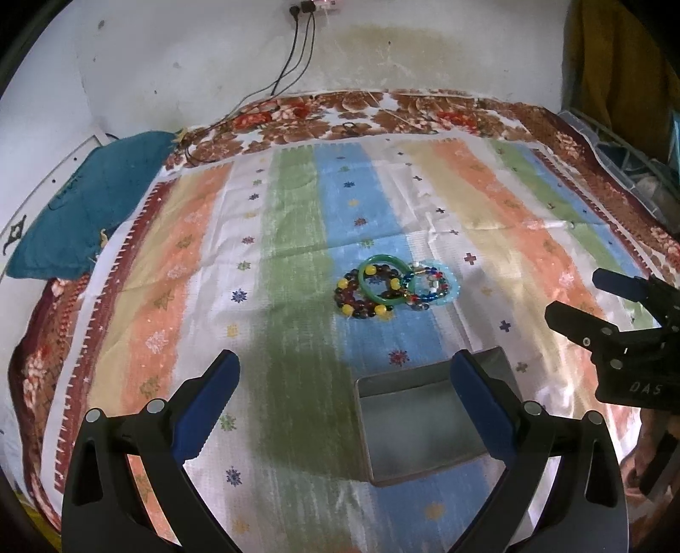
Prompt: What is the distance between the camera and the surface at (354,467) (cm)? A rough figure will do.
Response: Approx. 20 cm.

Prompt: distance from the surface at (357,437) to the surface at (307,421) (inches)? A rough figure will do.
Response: Approx. 2 in.

